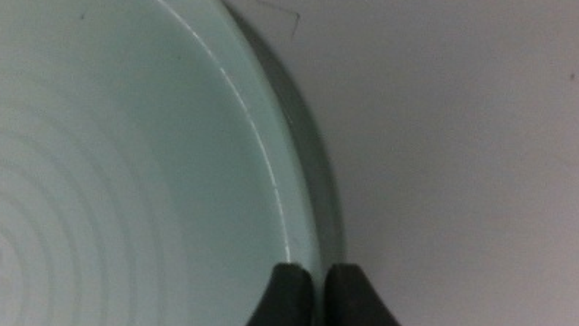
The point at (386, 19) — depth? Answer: 18.5 cm.
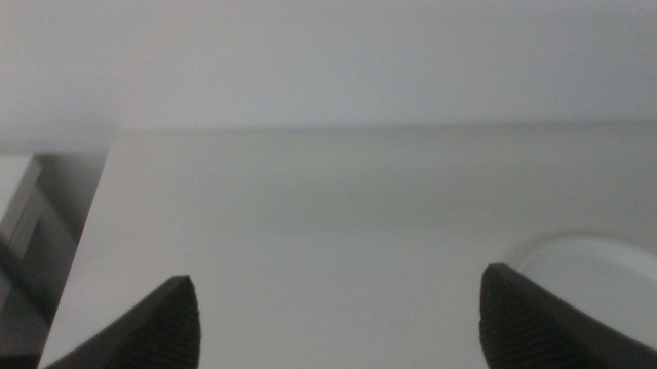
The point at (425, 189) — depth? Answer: 56.0 cm.
